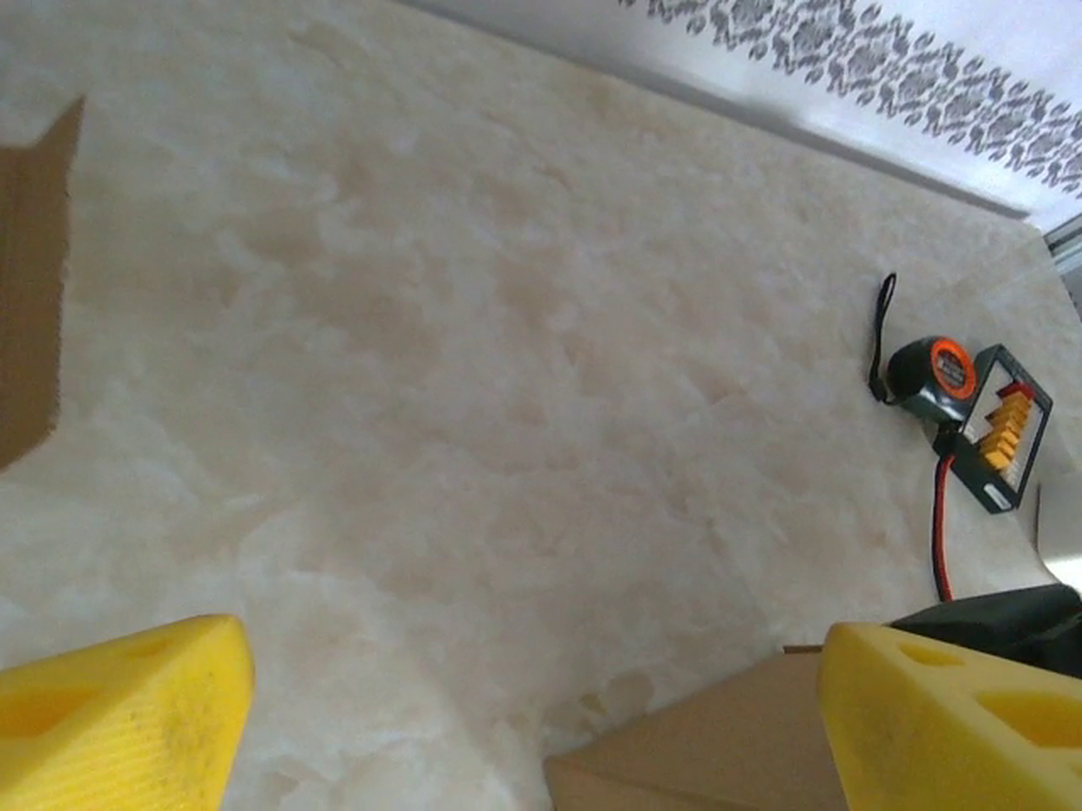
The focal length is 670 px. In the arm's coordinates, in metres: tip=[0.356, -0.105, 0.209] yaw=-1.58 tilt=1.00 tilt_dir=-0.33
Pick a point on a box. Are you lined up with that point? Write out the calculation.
Box: pixel (741, 747)
Where the gripper would land if lowered straight down: (305, 710)
Gap right in the picture: about 0.145 m
Gap up in the picture: about -0.013 m
Picture right, in the arm's axes = (cos(yaw), sin(yaw)) = (cos(-1.58), sin(-1.58)) = (-0.009, -1.000)
Picture up, in the arm's axes = (-sin(yaw), cos(yaw)) = (1.000, -0.009)
Move = gap right * picture right + gap up * picture up = 0.145 * (-0.009, -1.000) + (-0.013) * (1.000, -0.009) = (-0.014, -0.145) m
Goal = tip + move = (0.356, -0.105) + (-0.014, -0.145) = (0.342, -0.250) m
Distance to move = sqrt((-0.014)^2 + (-0.145)^2) = 0.146 m
Lined up (within 0.02 m)? 0.146 >= 0.02, so no
